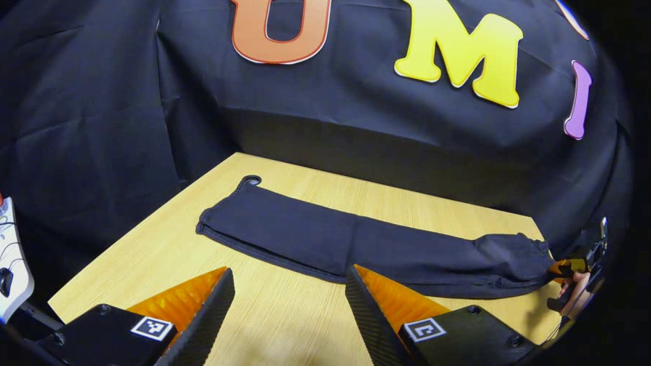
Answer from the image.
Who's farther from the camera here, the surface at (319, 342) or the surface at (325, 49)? From the camera's viewpoint, the farther of the surface at (319, 342) and the surface at (325, 49) is the surface at (325, 49).
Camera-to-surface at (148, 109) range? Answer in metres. The depth at the surface at (148, 109) is 0.568m.
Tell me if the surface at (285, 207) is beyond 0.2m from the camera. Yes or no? yes
